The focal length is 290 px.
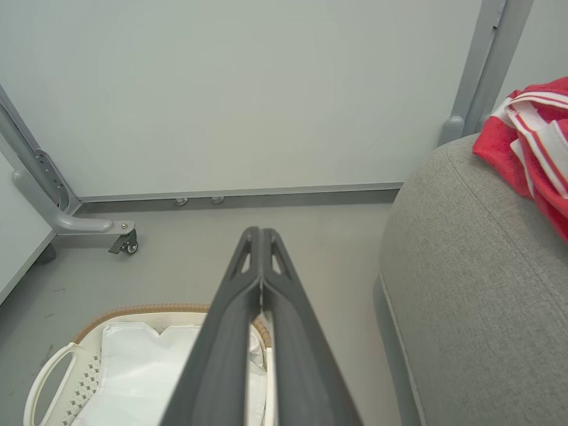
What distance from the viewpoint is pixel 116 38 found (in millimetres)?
506

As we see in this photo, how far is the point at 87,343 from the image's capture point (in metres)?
0.396

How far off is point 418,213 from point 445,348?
0.476 ft

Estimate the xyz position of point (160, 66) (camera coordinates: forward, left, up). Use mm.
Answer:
(543, 244, 290)

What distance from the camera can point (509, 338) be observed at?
22.5cm

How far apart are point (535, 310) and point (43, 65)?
83.5 centimetres

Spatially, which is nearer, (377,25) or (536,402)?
(536,402)

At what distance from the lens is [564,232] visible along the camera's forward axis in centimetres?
21.9

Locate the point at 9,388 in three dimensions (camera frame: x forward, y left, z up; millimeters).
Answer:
(471, 516, -335)

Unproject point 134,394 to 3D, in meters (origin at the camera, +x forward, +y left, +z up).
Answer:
(0.414, 0.227, -0.278)

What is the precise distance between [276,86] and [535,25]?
446mm

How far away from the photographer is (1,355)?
0.517 metres

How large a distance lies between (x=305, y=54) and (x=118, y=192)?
1.944ft

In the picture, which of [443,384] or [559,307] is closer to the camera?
[559,307]

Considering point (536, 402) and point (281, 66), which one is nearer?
point (536, 402)

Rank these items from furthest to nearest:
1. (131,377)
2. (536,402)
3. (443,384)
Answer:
(131,377) → (443,384) → (536,402)

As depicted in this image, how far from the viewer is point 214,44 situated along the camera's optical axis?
1.707ft

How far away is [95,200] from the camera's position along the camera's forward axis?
779mm

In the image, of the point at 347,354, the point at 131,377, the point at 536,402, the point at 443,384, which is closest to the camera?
the point at 536,402

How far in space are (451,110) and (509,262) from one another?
1.499ft

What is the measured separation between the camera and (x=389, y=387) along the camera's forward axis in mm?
464

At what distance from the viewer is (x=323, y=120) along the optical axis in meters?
0.618

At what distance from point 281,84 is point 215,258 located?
410 millimetres
